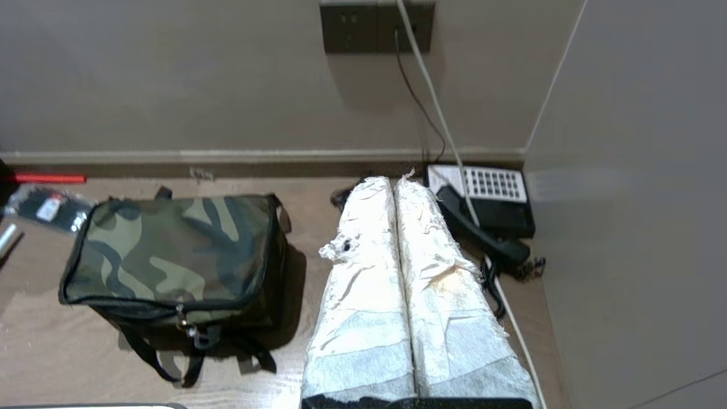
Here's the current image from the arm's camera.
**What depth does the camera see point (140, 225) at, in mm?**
695 mm

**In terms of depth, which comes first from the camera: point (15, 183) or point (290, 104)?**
point (290, 104)

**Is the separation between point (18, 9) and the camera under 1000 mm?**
yes

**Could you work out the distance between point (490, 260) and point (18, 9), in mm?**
895 mm

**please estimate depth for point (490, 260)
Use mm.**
819 mm

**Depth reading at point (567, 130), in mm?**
727 mm

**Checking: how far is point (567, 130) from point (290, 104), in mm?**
492 mm

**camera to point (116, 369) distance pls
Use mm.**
744 mm

